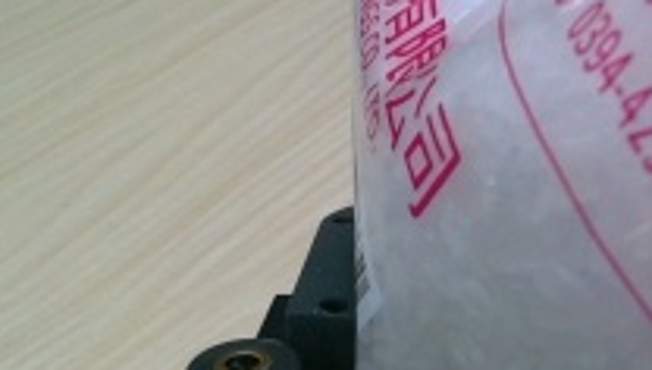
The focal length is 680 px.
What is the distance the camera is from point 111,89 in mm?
326

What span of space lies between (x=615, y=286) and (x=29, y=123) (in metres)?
0.307

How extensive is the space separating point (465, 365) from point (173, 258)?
182mm

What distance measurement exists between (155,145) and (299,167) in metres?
0.067

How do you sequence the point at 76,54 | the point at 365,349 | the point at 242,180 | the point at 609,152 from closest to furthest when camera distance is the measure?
the point at 609,152 < the point at 365,349 < the point at 242,180 < the point at 76,54

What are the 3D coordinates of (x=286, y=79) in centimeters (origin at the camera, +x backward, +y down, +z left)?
(-29.5, -4.3, 1.5)

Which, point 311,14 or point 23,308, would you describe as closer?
point 23,308

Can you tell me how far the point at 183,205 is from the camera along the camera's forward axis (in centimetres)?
25.7

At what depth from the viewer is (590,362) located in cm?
5.8

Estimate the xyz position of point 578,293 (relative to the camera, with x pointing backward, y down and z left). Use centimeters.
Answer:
(-6.0, 1.0, -2.3)

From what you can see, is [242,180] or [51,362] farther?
[242,180]

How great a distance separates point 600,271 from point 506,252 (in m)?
0.011

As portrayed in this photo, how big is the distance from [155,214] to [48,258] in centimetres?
3.9

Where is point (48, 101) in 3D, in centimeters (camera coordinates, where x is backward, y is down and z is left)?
(-33.2, -3.5, 12.0)

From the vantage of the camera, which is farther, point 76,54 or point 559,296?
point 76,54

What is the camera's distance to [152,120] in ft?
0.982

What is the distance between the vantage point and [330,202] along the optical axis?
237 mm

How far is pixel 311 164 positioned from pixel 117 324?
0.277 feet

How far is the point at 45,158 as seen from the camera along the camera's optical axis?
11.86 inches

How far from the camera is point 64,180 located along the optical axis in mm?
286

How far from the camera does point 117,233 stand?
0.256 m

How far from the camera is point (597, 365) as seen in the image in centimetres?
5.7

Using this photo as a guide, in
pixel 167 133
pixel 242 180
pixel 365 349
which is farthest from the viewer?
pixel 167 133
